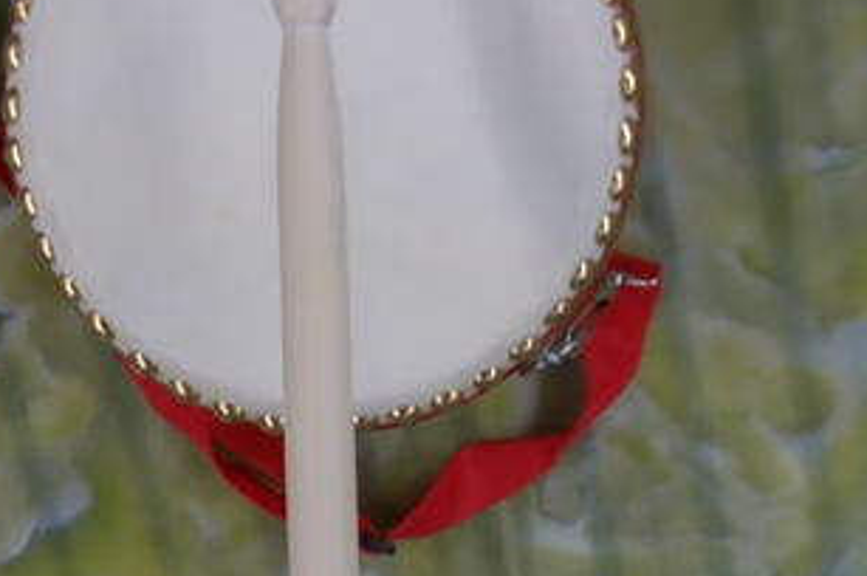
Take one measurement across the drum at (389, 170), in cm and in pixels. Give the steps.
Real span: about 16.7 cm
Edge pixels: (7, 170), (636, 170)
Apparent span = 636 - 7 = 629 px
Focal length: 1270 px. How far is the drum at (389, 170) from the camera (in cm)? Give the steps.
Distance = focal length * real span / apparent span = 1270 * 16.7 / 629 = 33.7 cm
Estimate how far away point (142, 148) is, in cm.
33.2
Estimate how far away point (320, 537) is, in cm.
17.3
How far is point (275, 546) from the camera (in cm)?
48.0
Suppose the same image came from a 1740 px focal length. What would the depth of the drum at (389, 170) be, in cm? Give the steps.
Distance = focal length * real span / apparent span = 1740 * 16.7 / 629 = 46.2 cm
